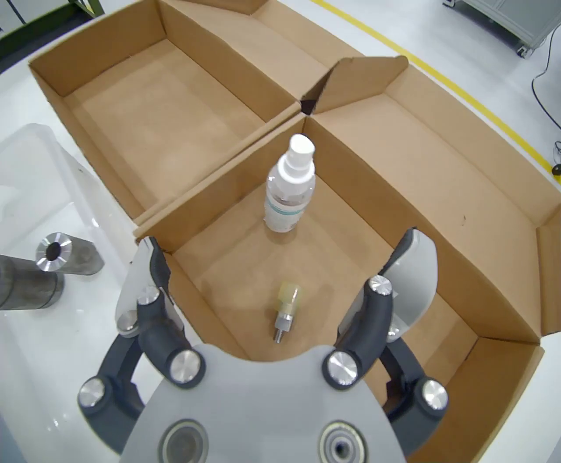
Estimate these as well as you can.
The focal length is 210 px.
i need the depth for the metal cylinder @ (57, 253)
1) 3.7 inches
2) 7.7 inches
2)
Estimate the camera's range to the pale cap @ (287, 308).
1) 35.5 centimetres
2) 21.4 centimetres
2)
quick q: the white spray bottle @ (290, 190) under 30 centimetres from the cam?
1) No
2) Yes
2)
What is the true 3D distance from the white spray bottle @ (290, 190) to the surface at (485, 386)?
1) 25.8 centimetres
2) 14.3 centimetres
1)
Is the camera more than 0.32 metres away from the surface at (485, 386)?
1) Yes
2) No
2)
